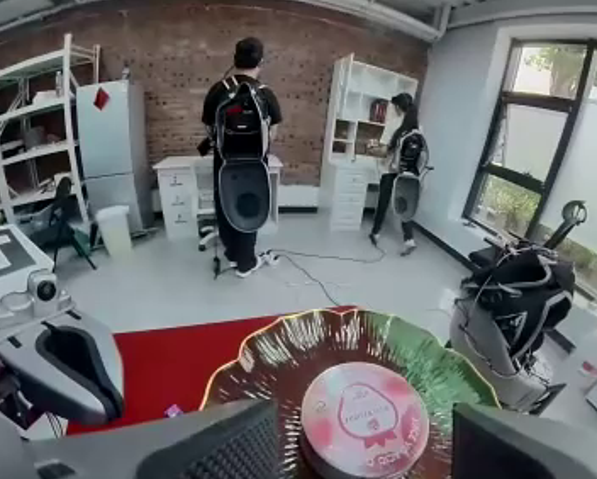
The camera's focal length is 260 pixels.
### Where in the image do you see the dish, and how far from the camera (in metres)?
x=255, y=355, 0.15 m

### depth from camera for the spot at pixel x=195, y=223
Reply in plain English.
That's 2.66 m.

